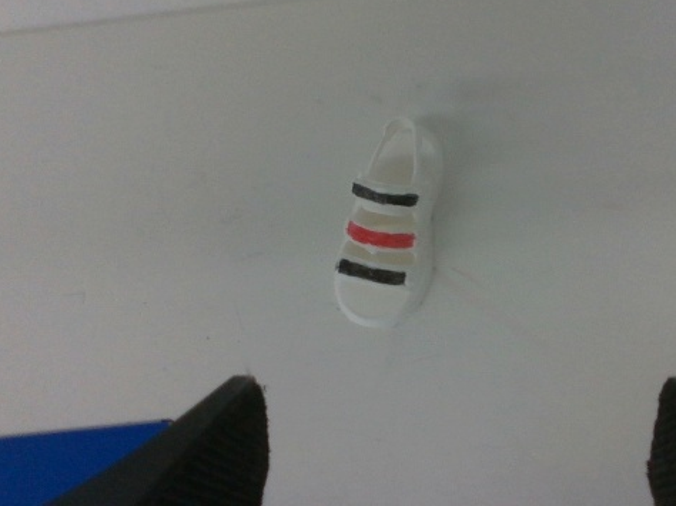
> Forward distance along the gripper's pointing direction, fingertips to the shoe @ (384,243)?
24.1 cm
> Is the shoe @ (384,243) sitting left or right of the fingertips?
Left
